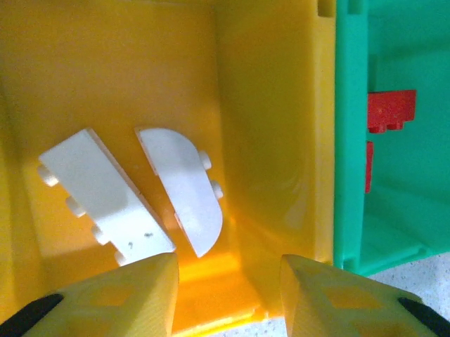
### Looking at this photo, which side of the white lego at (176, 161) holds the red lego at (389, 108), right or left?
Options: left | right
right

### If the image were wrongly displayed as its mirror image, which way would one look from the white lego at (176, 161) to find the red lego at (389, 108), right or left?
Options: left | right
left

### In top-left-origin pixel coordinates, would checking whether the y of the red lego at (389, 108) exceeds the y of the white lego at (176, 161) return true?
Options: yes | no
no

